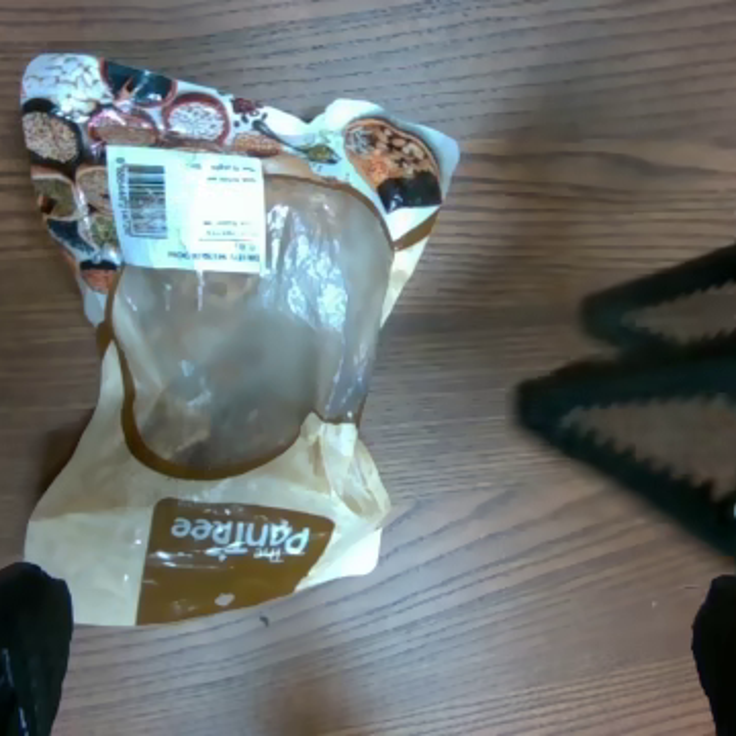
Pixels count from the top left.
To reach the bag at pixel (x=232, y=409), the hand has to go left.
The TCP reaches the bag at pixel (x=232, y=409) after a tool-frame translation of 0.055 m to the left, 0.052 m down and 0.148 m forward.
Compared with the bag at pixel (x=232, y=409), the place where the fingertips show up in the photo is lower.
